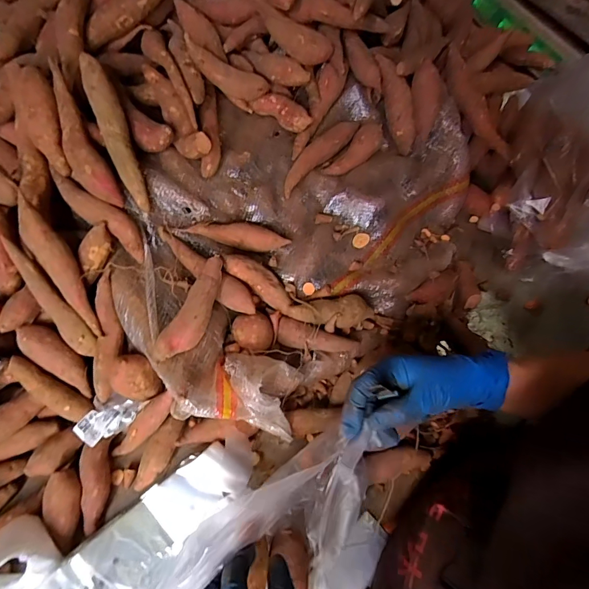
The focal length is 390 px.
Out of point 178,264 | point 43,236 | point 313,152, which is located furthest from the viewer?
point 313,152

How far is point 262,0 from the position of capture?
0.517 m

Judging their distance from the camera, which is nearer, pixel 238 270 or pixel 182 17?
pixel 238 270

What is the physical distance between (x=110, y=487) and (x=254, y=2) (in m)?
0.634

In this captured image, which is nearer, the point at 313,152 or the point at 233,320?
the point at 233,320

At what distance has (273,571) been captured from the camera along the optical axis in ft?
1.001

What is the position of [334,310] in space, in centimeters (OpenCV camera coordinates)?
(4.8, 2.0, 47.8)

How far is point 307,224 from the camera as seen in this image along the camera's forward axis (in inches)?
21.29

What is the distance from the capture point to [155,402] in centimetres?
43.1

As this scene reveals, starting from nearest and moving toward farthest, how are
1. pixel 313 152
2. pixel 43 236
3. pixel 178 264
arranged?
pixel 43 236 → pixel 178 264 → pixel 313 152

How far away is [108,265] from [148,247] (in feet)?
0.162

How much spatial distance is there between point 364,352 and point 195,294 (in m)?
0.224

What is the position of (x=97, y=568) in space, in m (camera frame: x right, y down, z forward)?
(-0.196, 0.273, 0.375)

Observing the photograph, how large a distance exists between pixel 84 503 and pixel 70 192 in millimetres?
344

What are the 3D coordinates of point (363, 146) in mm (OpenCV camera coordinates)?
(95, -206, 558)

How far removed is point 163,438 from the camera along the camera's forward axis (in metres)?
0.442

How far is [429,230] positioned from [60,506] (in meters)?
0.576

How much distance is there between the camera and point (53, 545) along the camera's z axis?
1.244 feet

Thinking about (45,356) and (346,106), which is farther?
(346,106)

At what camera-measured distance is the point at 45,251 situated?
40.8 cm

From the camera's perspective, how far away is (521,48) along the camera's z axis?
27.13 inches

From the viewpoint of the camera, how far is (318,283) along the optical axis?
502 mm

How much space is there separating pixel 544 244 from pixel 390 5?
1.319 ft
